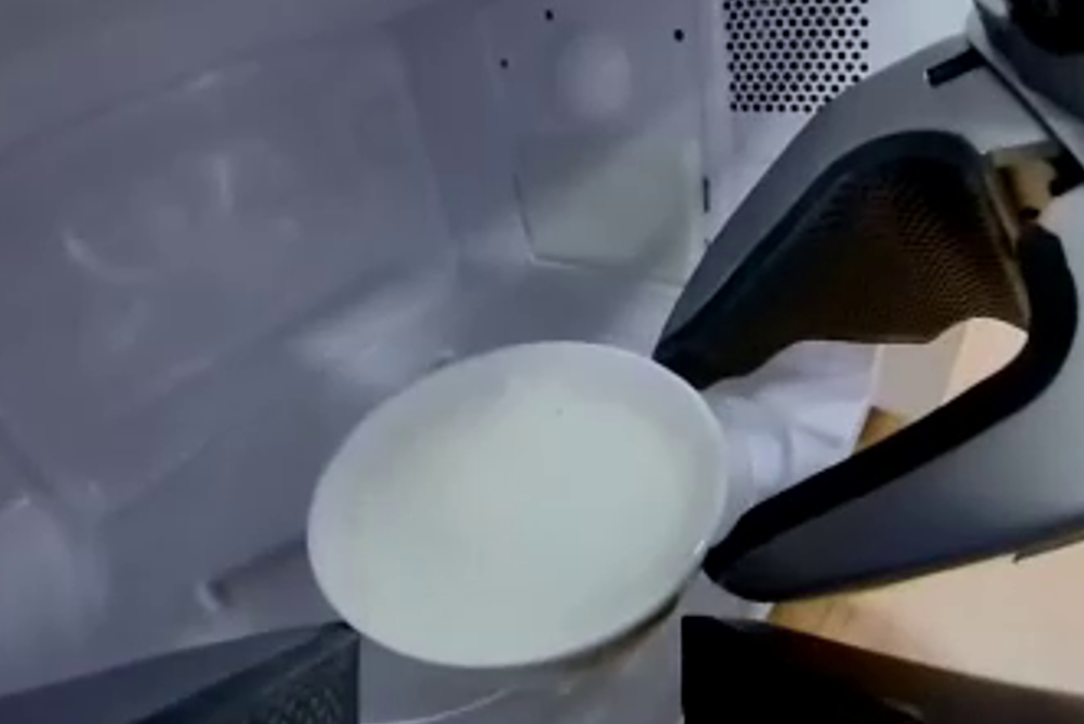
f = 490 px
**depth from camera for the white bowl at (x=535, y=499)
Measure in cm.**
10.6

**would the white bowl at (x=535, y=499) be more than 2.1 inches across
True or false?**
true

